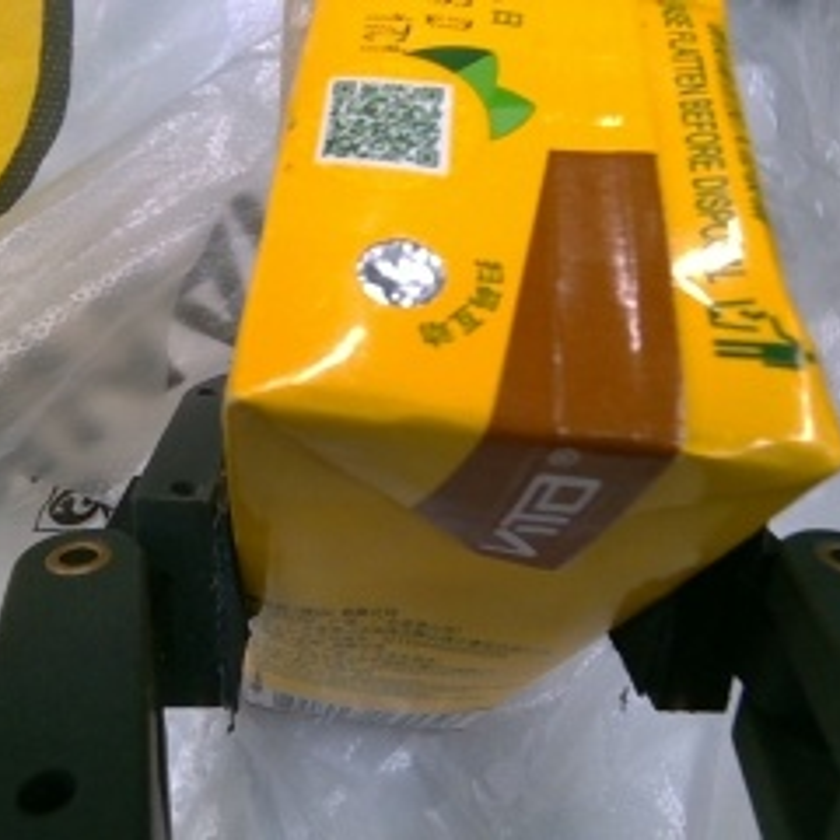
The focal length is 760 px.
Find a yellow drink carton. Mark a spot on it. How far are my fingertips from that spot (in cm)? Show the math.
Where the fingertips would meet: pixel (403, 433), depth ≈ 11.2 cm
Yellow drink carton: pixel (505, 316), depth ≈ 5.8 cm
Forward = object depth − fingertip depth = 5.8 − 11.2 = -5.4 cm
Right of the fingertips ≈ 0.3 cm
Down from the fingertips ≈ -1.0 cm
Distance = √(forward² + right² + down²) = √((-5.4)² + 0.3² + (-1.0)²) = 5.5 cm
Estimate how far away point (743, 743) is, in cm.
7.5
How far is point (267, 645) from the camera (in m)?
0.096
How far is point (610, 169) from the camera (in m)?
0.064
